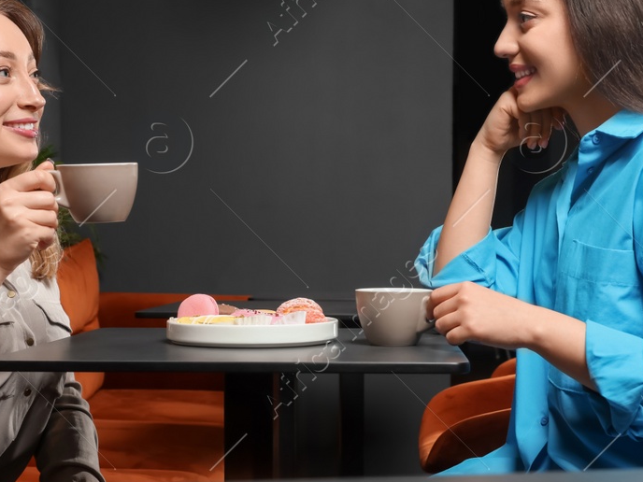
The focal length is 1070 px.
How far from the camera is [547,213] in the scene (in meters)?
1.69

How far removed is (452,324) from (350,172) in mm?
3947

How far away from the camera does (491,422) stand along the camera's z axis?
211 cm

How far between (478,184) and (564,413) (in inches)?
21.0

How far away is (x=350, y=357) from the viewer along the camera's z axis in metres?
1.24

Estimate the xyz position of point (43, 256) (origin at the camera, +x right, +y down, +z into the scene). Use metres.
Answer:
(-0.45, 0.03, 1.77)

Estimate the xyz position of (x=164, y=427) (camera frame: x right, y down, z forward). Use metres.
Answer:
(-0.42, 0.50, 2.86)

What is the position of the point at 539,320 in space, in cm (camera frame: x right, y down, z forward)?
(26, 9, 124)

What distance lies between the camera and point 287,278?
17.0 ft

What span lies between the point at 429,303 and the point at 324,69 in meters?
3.89

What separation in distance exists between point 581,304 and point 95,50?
4.07m

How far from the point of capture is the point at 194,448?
2.59 meters

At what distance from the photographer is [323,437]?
3622mm

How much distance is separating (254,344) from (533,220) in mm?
569

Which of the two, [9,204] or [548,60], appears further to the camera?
[548,60]

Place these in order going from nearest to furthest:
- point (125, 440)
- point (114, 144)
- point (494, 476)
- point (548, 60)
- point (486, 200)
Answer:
point (494, 476) < point (548, 60) < point (486, 200) < point (125, 440) < point (114, 144)

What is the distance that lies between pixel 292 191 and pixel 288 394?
364cm

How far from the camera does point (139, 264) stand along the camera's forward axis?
16.9 ft

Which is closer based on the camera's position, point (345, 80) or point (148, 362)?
point (148, 362)

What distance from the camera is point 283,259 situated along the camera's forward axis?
5.17 m

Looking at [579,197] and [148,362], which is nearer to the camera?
[148,362]

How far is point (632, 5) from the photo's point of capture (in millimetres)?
1449

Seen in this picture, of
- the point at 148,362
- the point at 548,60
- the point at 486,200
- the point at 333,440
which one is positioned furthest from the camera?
the point at 333,440
